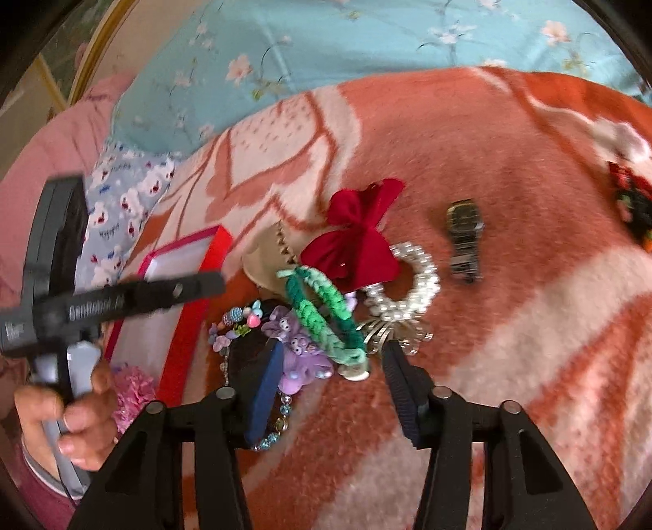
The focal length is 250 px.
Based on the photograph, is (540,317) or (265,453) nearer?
(540,317)

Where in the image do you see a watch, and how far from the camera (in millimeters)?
(465, 241), 164 millimeters

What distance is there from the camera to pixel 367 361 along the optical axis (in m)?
0.146

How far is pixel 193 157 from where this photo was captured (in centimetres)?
48.1

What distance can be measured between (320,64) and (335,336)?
1.367 feet

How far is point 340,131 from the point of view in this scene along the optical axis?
0.313 m

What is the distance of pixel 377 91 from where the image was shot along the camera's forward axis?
0.907 feet

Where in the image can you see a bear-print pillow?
(122, 200)

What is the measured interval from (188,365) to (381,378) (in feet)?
0.618

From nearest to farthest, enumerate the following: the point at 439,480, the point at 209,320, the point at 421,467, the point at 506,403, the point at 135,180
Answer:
the point at 439,480 < the point at 506,403 < the point at 421,467 < the point at 209,320 < the point at 135,180

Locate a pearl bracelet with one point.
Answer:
[408,281]

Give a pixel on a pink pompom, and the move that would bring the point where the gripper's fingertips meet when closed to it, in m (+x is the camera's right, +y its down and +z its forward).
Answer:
(133, 391), offset (-0.204, 0.079, 0.049)

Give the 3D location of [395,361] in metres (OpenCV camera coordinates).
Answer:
(0.026, 0.034, 0.098)

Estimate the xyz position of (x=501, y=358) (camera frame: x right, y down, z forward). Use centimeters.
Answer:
(9.1, 4.2, 10.7)

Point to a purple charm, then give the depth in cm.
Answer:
[296,351], 15.9 cm

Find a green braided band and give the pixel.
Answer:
(322, 314)

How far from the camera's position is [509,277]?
129 mm

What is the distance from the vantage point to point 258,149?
1.252 ft

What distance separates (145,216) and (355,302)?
24.21 inches

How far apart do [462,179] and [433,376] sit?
0.168 m

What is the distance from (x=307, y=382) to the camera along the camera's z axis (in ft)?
0.517

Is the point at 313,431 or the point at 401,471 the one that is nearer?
the point at 401,471

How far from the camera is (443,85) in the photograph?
24.2 centimetres
